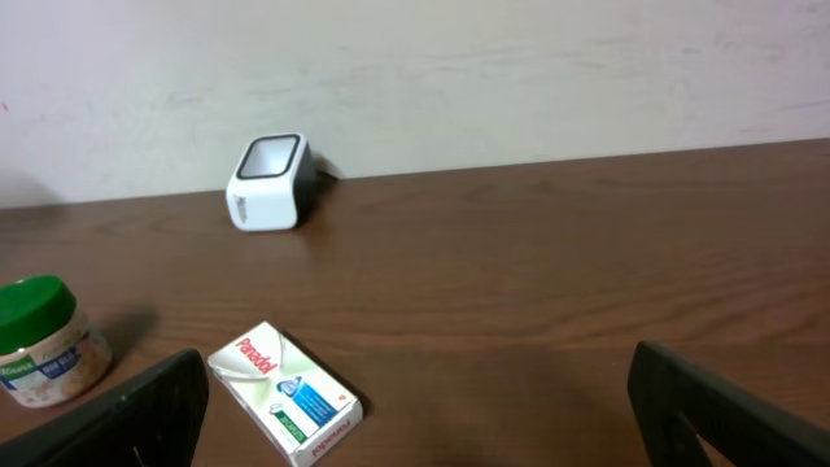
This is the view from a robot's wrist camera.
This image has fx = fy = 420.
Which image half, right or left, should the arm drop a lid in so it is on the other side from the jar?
right

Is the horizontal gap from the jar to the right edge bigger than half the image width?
yes

